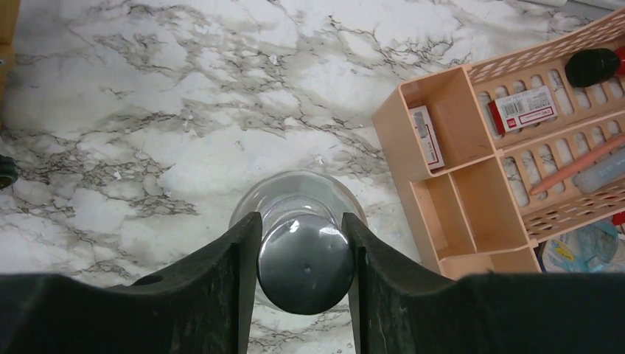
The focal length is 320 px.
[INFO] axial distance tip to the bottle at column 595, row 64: 23.7 cm
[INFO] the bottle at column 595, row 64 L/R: right
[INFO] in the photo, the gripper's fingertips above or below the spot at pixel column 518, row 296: above
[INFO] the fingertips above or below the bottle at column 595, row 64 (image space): below
